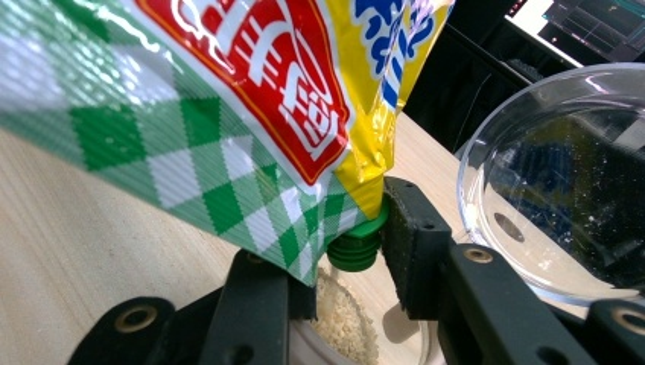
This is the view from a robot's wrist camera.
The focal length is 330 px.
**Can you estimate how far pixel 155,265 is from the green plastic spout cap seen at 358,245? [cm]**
Looks like 12.7 centimeters.

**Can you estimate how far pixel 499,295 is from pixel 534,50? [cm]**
Looks like 183.4 centimeters.

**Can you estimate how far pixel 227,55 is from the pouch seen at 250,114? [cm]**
Looks like 0.9 centimeters.

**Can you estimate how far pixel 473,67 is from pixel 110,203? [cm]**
Looks like 194.2 centimeters.

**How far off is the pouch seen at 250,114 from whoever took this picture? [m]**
Estimated at 0.053 meters.

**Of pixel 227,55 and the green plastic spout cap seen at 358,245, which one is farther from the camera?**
The farther one is the green plastic spout cap seen at 358,245.

